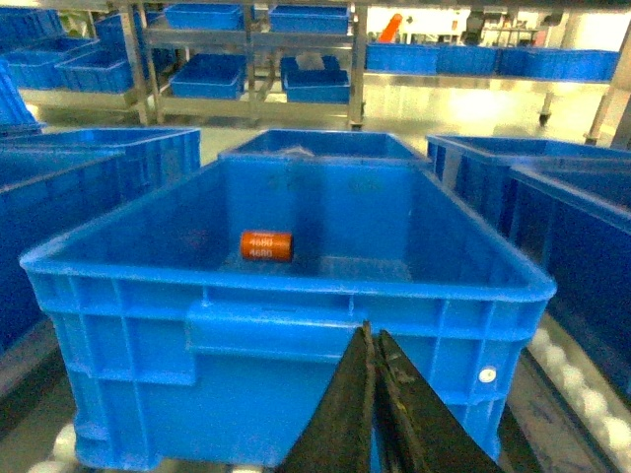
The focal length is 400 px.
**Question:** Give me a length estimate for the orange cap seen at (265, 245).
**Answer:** 3.2in, roughly.

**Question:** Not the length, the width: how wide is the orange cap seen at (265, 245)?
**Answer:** roughly 1.7in

